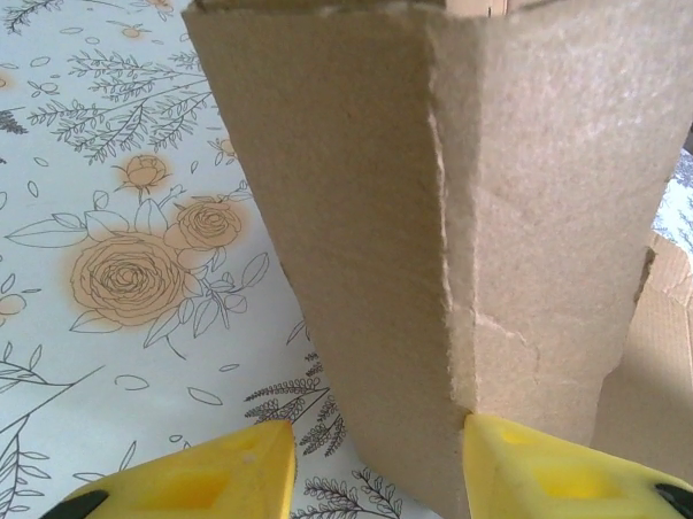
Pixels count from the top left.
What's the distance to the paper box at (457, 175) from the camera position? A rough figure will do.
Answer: 59 millimeters
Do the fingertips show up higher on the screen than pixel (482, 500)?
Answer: Yes
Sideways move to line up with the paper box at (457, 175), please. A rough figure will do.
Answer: Right: 10 millimeters
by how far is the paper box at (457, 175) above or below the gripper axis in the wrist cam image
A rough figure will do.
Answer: Up: 58 millimeters
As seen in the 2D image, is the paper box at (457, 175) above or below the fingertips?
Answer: Above
